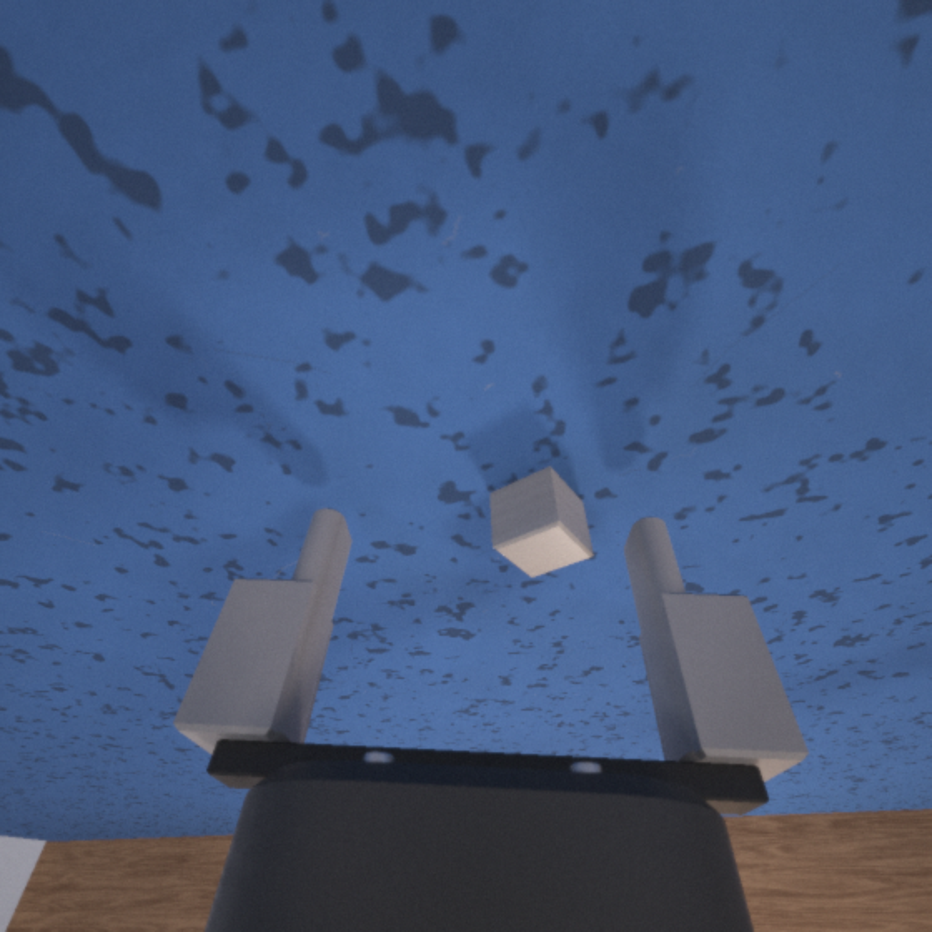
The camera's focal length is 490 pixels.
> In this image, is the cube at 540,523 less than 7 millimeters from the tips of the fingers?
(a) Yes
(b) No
(b)
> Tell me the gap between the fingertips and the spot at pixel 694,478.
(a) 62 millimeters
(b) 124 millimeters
(a)
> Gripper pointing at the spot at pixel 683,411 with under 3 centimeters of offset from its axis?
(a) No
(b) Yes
(a)
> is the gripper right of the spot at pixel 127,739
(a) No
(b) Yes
(b)
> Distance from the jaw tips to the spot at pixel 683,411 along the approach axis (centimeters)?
1.4 centimeters.
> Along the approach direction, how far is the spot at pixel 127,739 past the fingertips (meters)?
0.011 meters.
